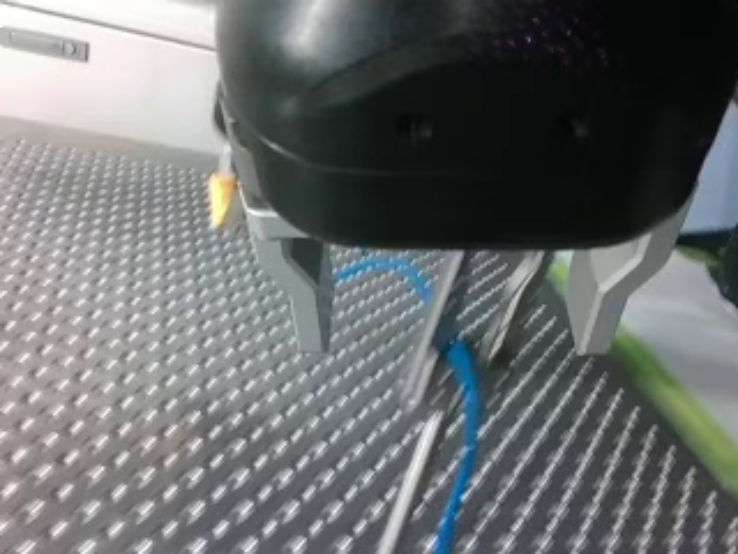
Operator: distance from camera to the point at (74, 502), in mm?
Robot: 281
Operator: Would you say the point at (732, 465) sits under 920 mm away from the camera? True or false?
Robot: True
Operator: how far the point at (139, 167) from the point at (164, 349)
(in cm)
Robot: 30.0
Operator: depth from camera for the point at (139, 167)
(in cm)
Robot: 64.1
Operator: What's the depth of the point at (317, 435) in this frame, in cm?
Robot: 35.5
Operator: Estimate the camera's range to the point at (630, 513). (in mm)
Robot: 363
